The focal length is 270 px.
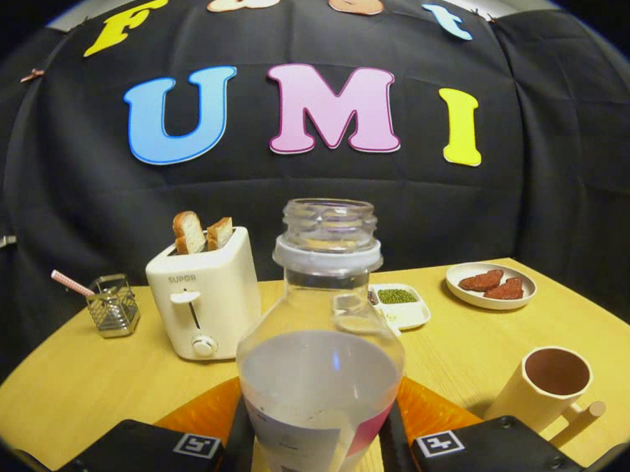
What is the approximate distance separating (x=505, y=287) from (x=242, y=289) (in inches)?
20.44

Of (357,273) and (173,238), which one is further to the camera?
(173,238)

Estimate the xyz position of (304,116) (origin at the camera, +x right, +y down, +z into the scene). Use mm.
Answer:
(-27, -355, 642)

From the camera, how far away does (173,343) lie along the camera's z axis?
311 mm

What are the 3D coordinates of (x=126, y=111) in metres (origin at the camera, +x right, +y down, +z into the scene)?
(-0.500, -0.399, 0.524)

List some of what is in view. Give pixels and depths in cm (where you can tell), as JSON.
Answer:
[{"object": "desk", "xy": [82, 382]}, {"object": "bottle", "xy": [321, 341], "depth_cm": 7.8}, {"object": "toaster", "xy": [205, 294], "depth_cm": 29.0}, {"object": "plate", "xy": [491, 285], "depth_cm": 48.9}, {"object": "orange coaster", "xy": [198, 413], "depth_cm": 7.9}, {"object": "cup", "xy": [548, 388]}]

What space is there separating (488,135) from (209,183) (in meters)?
0.925

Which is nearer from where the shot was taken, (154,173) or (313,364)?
(313,364)

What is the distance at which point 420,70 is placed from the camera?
0.683 metres

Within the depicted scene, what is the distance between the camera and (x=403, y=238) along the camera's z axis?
2.493ft

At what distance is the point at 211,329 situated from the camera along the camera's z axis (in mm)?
303

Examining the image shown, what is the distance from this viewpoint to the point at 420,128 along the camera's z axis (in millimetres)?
710

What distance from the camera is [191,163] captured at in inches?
23.75

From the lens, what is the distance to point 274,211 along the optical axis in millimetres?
671

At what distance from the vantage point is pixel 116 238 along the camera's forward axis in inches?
22.59

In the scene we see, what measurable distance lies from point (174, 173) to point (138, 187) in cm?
10.6

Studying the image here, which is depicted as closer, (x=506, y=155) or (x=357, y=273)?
(x=357, y=273)

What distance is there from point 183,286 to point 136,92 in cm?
66.7
